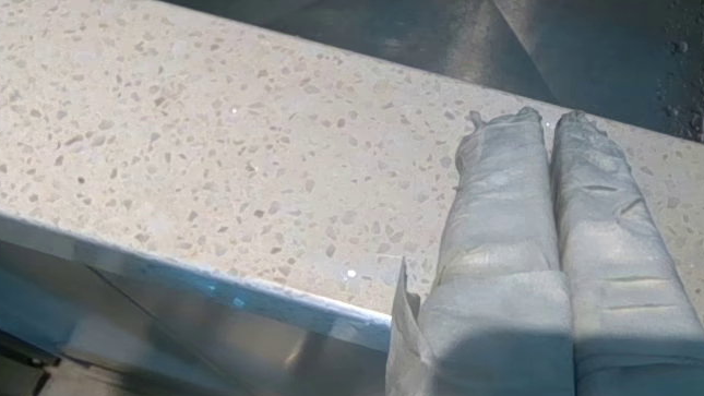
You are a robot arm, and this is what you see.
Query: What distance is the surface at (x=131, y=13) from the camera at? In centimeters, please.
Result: 29cm
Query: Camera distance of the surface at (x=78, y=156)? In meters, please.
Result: 0.27m
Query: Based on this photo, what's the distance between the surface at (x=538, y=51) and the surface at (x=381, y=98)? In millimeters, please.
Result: 302mm
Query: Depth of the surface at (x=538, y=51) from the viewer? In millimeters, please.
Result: 531mm
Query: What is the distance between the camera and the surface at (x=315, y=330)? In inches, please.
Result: 11in
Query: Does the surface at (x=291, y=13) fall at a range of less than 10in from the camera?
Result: No
